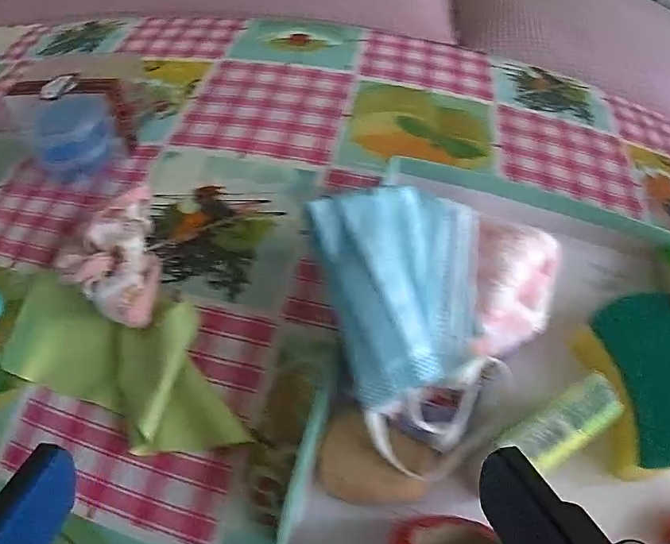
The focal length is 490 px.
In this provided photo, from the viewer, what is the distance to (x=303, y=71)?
401mm

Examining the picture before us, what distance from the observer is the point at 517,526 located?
0.286 ft

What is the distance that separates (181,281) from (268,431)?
0.102 m

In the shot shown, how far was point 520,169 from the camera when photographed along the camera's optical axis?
343 millimetres

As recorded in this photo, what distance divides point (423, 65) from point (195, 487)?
38.9 cm

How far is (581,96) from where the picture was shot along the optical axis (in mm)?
413

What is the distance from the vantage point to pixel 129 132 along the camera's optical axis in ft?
1.051

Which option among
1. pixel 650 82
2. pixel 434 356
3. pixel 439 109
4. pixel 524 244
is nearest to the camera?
pixel 434 356

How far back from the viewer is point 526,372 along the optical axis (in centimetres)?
24.4

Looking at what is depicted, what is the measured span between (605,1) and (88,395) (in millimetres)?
838

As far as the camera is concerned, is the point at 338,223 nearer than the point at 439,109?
Yes

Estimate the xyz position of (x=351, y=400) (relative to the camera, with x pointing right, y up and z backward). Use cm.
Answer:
(0.8, -5.8, -21.6)

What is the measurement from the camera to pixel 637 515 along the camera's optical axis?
19.6 cm

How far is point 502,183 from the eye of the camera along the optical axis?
28.8 centimetres

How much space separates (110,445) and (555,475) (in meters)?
0.223

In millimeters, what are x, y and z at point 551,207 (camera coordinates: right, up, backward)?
(139, 42, -288)

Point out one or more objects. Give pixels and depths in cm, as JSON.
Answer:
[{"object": "white tray", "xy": [544, 206], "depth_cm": 28.9}, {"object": "pink cloth", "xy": [520, 278], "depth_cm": 22.2}, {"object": "green sponge", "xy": [655, 381], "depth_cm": 20.9}]

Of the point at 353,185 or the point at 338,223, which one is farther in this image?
the point at 353,185
